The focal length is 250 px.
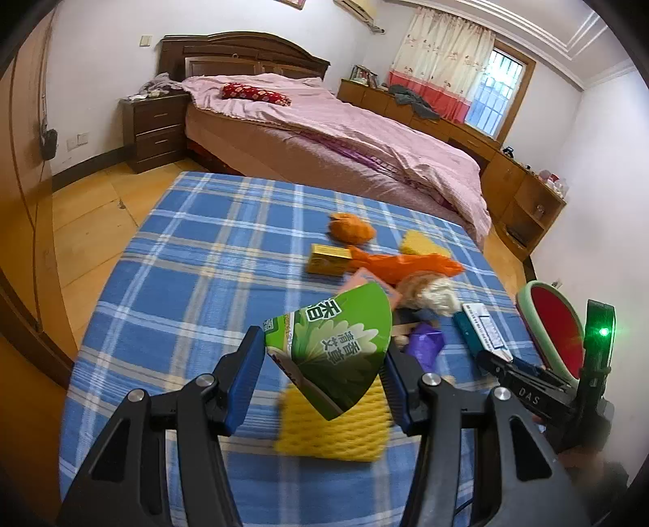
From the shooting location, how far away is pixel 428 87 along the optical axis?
2480mm

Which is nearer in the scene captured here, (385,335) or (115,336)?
(385,335)

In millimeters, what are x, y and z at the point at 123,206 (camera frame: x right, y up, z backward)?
(-1084, 342, -1019)

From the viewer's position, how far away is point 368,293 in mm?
116

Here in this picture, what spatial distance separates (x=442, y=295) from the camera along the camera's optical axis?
0.21 meters

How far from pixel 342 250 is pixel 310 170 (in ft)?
2.77

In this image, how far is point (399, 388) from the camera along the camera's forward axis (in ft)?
0.24

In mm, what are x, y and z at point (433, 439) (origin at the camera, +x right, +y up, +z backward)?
(29, -44, -48)

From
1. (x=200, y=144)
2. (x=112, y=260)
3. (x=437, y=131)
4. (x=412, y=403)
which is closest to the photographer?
(x=412, y=403)

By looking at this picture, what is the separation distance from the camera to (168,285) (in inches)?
7.86

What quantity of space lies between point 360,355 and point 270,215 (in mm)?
259

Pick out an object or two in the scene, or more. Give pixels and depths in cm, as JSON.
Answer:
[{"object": "blue plaid table", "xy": [194, 283], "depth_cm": 21.0}, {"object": "green paper carton", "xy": [334, 348], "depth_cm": 10.0}]

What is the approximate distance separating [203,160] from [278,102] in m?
0.62

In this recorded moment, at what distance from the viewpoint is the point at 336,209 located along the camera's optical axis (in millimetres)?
372

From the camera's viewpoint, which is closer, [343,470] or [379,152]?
[343,470]

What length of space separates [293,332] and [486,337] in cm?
23.7

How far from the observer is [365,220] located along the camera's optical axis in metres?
0.37

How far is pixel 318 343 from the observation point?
0.339 ft
